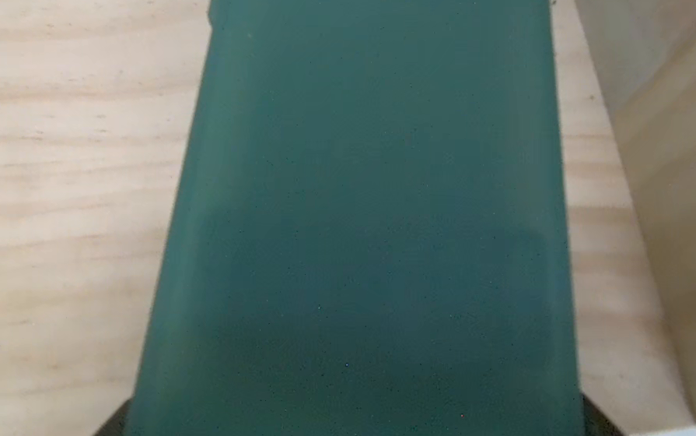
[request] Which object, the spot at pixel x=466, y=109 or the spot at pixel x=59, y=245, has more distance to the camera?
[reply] The spot at pixel x=59, y=245.
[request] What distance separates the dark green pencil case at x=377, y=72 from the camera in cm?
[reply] 9.3 centimeters.
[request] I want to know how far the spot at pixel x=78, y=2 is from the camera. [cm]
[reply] 12.8 centimeters.
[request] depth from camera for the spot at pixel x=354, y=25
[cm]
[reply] 9.5 centimeters.
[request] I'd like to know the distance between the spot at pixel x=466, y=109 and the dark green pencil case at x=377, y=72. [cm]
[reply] 1.7 centimeters.
